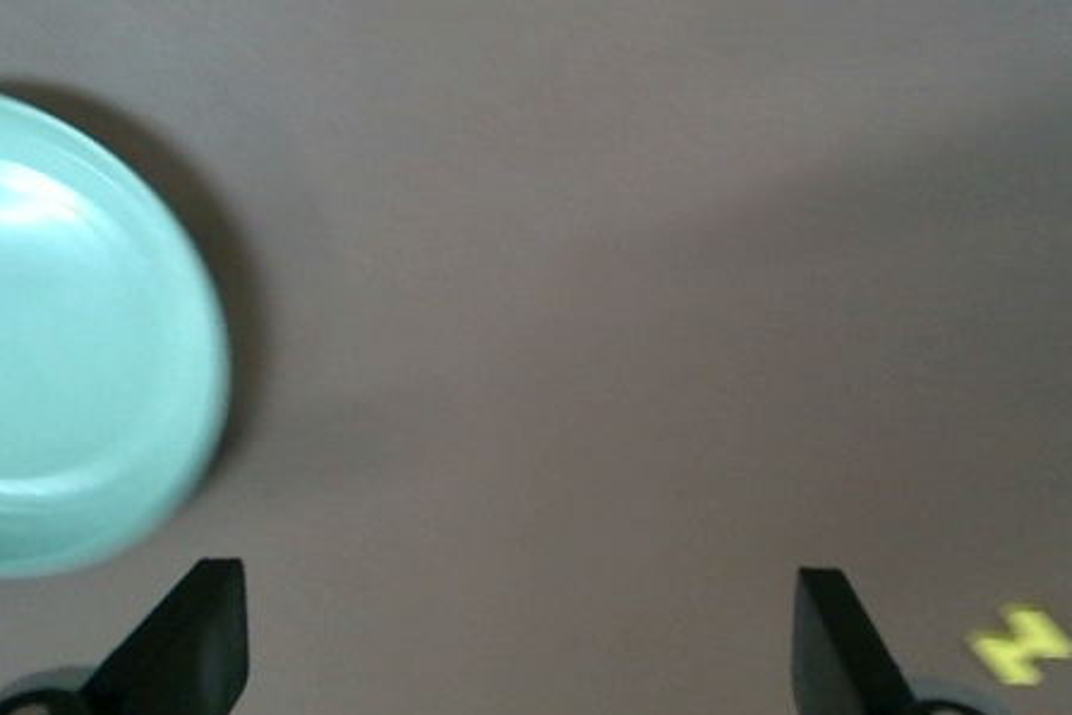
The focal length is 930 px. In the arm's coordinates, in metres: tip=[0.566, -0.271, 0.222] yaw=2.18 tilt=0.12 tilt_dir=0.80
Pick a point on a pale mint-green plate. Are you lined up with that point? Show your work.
Pale mint-green plate: at (15, 332)
Going straight down, the gripper lands at: (542, 296)
Error right in the picture ≈ -0.217 m
Error up in the picture ≈ -0.008 m
Picture right, in the arm's axes = (cos(yaw), sin(yaw)) = (cos(2.18), sin(2.18)) = (-0.572, 0.820)
Picture up, in the arm's axes = (-sin(yaw), cos(yaw)) = (-0.820, -0.572)
Move = error right · picture right + error up · picture up = -0.217 · (-0.572, 0.820) + (-0.008) · (-0.820, -0.572) = (0.131, -0.173) m
Target = tip + move = (0.566, -0.271) + (0.131, -0.173) = (0.697, -0.444) m
Distance to move = √(0.131² + (-0.173)²) = 0.217 m
Lined up (within 0.02 m)? 0.217 ≥ 0.02, so no
